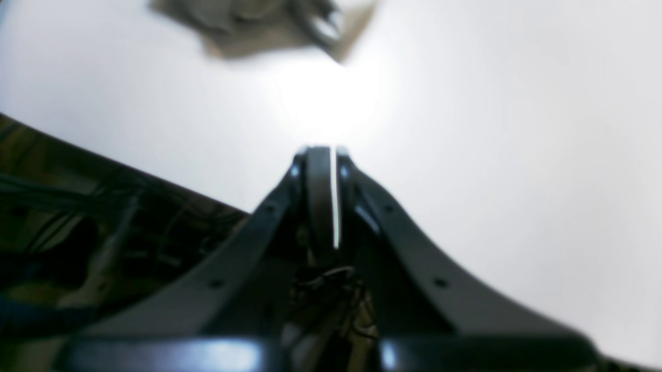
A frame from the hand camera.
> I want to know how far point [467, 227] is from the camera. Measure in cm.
Looks like 18.9 cm.
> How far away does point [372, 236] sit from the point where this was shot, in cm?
Depth: 8.2 cm.
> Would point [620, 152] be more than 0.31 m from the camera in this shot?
No.
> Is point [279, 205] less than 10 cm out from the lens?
Yes.
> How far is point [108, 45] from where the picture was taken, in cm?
I'd estimate 27.8 cm.
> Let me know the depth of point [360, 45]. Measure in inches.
Looks like 9.1 in.
